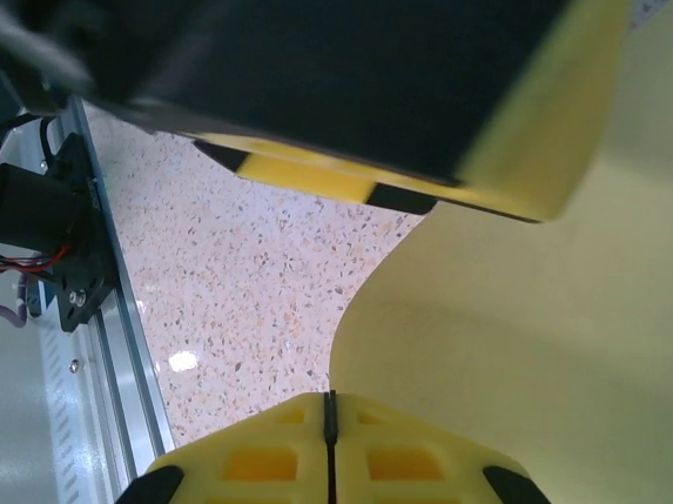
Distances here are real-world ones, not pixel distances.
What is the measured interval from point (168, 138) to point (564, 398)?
0.306 metres

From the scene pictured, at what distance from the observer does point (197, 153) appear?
1.016ft

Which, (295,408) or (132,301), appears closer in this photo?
(295,408)

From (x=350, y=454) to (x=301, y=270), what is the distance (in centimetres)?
16.5

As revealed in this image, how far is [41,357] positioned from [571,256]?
40.8 centimetres

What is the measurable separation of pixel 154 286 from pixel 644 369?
27.2 centimetres

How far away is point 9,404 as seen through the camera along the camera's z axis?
1.310ft

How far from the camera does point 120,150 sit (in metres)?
0.384

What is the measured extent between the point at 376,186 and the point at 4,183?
0.317m

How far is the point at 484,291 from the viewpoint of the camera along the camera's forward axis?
0.559 feet

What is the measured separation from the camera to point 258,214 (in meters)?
0.257

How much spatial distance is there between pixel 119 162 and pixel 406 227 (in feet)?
0.948

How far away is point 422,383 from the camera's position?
0.577 ft

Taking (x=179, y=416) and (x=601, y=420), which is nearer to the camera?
(x=601, y=420)

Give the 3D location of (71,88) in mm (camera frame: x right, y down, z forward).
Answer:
(-31, -19, 52)

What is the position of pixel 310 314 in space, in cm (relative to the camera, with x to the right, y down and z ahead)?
(-1.2, 2.9, 21.8)

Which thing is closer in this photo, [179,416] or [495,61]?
[495,61]

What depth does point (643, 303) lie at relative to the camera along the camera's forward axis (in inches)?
5.53

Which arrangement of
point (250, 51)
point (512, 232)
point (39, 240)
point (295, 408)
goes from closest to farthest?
point (250, 51) → point (295, 408) → point (512, 232) → point (39, 240)

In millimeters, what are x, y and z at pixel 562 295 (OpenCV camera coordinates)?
(75, 14, 155)

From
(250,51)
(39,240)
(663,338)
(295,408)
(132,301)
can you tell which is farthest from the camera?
(39,240)

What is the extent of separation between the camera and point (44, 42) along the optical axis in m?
0.049

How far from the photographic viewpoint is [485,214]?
6.96 inches
